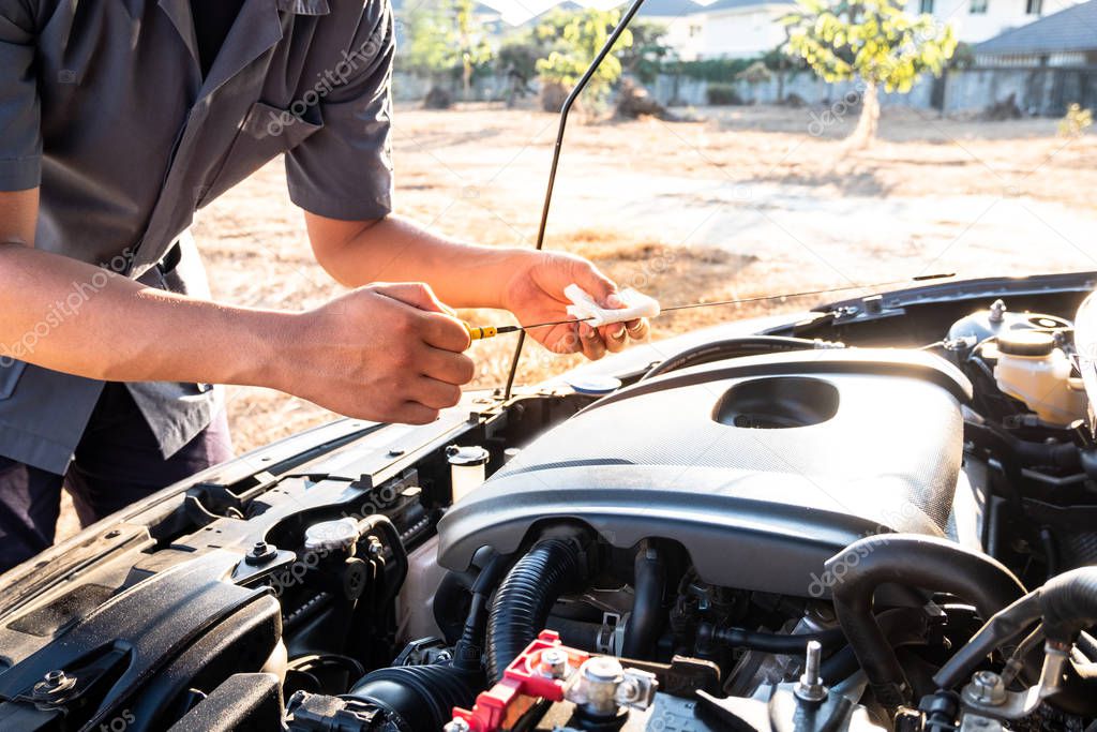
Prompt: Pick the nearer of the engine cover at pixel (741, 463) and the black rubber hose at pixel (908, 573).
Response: Pretty sure it's the black rubber hose.

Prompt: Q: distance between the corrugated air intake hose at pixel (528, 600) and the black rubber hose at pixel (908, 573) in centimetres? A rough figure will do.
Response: I'd say 31 centimetres.

